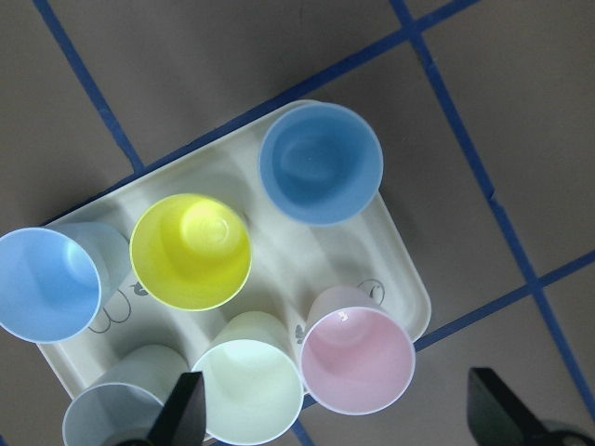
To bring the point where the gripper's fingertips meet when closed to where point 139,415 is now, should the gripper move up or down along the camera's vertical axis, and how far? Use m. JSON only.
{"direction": "down", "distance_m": 0.085}

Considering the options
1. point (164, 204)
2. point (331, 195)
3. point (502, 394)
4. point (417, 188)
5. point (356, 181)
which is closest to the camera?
point (502, 394)

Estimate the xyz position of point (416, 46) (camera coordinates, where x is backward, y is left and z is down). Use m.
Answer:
(-0.336, -0.091, -0.139)

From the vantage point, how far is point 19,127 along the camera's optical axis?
1.109 ft

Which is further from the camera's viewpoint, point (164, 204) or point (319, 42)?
point (319, 42)

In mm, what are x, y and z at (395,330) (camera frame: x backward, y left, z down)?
(-298, -66, 73)

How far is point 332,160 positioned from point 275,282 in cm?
11.1

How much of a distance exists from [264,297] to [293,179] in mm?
103

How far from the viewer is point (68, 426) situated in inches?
11.31

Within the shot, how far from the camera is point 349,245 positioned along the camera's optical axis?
1.166ft

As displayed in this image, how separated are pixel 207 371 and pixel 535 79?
13.55 inches

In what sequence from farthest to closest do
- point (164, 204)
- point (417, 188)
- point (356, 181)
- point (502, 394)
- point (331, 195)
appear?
1. point (417, 188)
2. point (331, 195)
3. point (356, 181)
4. point (164, 204)
5. point (502, 394)

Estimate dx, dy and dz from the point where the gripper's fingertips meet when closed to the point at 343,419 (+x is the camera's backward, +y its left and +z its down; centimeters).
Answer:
(-22.2, -2.6, 11.6)

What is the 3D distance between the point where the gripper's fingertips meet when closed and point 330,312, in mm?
122

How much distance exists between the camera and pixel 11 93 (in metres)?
0.334

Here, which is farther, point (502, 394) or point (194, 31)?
point (194, 31)

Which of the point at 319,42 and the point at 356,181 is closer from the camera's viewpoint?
the point at 356,181

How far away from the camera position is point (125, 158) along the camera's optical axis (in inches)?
13.50

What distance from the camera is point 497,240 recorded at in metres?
0.363

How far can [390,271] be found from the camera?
1.181ft

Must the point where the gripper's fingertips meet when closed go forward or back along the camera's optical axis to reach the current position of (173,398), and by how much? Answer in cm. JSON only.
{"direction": "back", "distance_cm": 3.4}

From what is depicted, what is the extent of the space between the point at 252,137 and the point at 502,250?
8.99 inches

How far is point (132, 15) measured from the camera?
328 mm

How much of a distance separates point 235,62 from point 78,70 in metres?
0.121

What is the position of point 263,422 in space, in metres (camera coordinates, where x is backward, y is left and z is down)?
(-0.304, 0.026, 0.139)

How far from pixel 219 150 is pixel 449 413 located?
30.3 cm

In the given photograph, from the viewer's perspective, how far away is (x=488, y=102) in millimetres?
345
